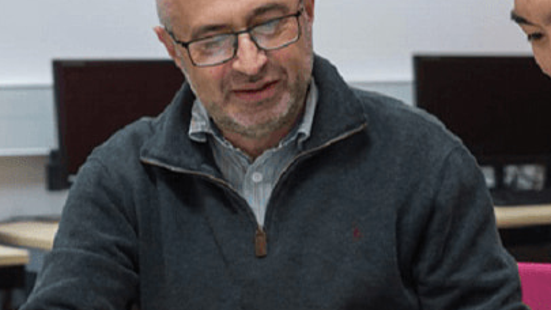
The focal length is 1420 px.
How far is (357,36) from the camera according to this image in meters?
5.02

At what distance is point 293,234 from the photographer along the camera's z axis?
194 cm

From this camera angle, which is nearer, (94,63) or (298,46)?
(298,46)

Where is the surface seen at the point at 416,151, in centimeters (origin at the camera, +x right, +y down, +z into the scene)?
(20, 0, 199)

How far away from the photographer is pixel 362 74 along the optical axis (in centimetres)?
503

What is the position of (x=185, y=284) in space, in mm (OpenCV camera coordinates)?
(-122, 178, 1958)

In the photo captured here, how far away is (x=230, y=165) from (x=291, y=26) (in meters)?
0.22

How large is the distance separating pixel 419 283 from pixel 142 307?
39cm

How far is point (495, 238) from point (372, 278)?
0.61 ft

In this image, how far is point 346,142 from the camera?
1.99 m

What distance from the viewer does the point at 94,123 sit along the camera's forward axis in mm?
4364

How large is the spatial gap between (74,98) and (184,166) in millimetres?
2462

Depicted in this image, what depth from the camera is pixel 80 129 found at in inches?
171

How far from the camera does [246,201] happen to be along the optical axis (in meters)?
1.95

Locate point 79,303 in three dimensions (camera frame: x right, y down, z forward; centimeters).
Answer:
(-25, 19, 187)

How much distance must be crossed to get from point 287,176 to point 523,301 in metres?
0.37

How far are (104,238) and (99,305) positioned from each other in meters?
0.10

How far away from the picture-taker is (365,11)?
503cm

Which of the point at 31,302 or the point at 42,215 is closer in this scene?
the point at 31,302

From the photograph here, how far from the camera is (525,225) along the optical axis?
14.5 feet

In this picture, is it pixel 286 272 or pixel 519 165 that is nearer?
pixel 286 272
